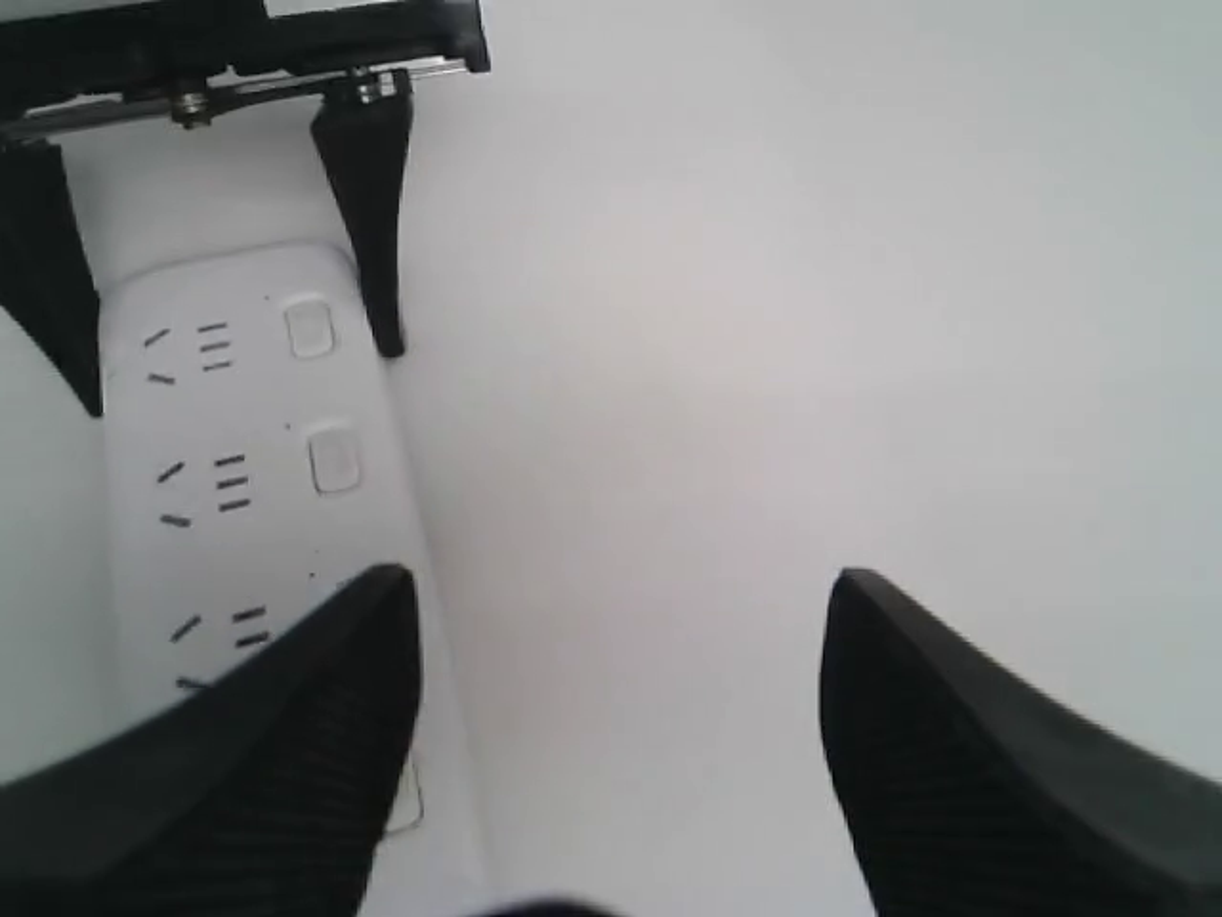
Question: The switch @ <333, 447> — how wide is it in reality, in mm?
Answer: about 12 mm

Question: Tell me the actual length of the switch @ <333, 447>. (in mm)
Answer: about 18 mm

